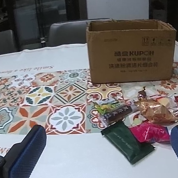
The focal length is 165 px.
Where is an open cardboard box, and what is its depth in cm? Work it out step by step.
Location: (131, 52)
Edges: (87, 52), (174, 49)
Apparent span = sqrt((174 - 87)^2 + (52 - 49)^2) = 87 px
Physical span ≈ 22.8 cm
Distance = focal length * physical span / apparent span = 165 * 22.8 / 87 = 43.2 cm
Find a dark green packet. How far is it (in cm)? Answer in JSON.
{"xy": [127, 144], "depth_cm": 26.7}
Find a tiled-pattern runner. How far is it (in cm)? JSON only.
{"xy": [3, 102], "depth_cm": 40.0}
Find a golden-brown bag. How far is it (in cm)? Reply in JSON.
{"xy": [157, 112], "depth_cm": 29.7}
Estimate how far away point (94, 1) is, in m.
1.387
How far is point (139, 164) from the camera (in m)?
0.243
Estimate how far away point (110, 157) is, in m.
0.258
